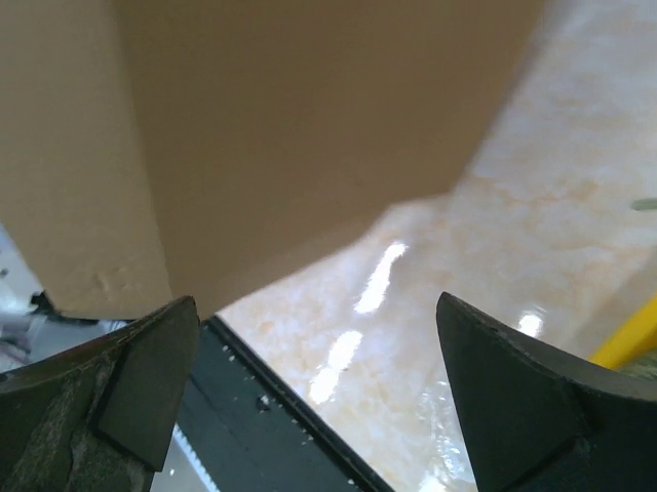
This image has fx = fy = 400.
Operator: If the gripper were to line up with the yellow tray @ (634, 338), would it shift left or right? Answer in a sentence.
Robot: With respect to the fingers, the yellow tray @ (634, 338) is located on the right.
